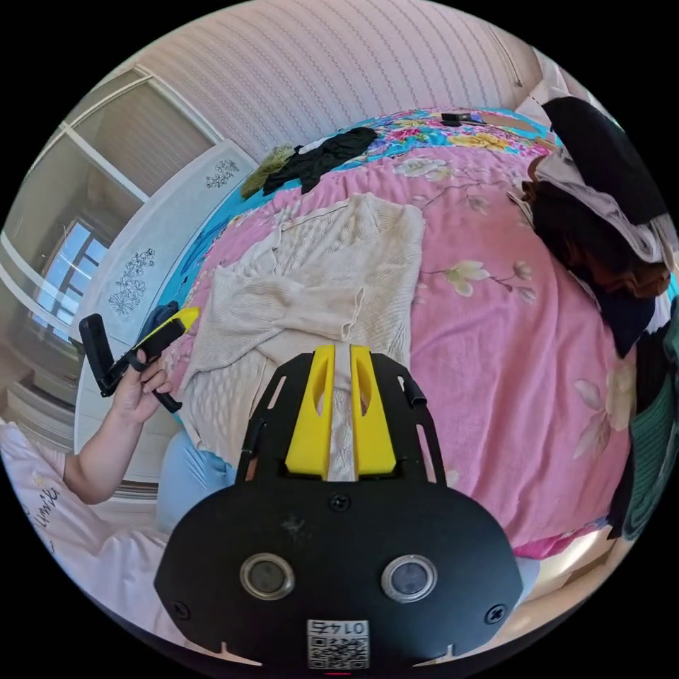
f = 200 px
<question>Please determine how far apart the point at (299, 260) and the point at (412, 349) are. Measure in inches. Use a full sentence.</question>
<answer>A straight line from the point at (299, 260) to the point at (412, 349) would be 11.2 in long.</answer>
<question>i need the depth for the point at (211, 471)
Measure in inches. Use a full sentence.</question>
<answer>The point at (211, 471) has a depth from the camera of 14.8 in.</answer>
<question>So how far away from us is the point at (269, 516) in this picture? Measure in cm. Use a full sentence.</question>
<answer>The z-distance from the camera to the point at (269, 516) is 3.9 cm.</answer>
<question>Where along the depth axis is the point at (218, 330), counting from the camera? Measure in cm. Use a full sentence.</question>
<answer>The point at (218, 330) appears at a camera distance of 38.1 cm.</answer>
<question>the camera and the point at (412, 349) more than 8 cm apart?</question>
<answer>yes</answer>
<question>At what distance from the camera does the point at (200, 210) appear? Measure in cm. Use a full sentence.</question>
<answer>The z-distance from the camera to the point at (200, 210) is 95.4 cm.</answer>
